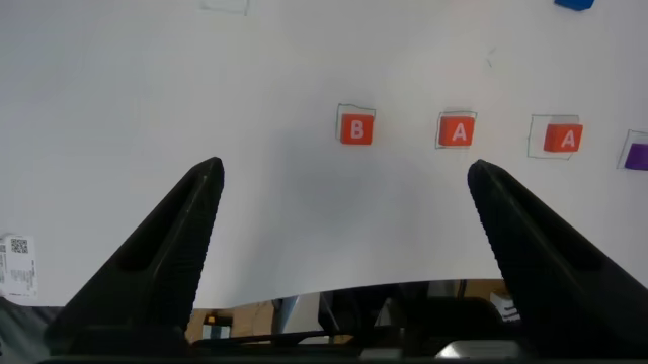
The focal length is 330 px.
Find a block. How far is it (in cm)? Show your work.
Position in the image: (563, 134)
Edge pixels: (563, 124), (563, 152)
Apparent span = 152 - 124 = 28 px
True span ≈ 3.0 cm
Distance from the camera = focal length · true span / apparent span = 330 · 3.0 / 28 = 35.4 cm
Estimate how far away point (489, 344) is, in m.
0.433
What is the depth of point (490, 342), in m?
0.438
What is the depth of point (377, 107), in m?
0.338
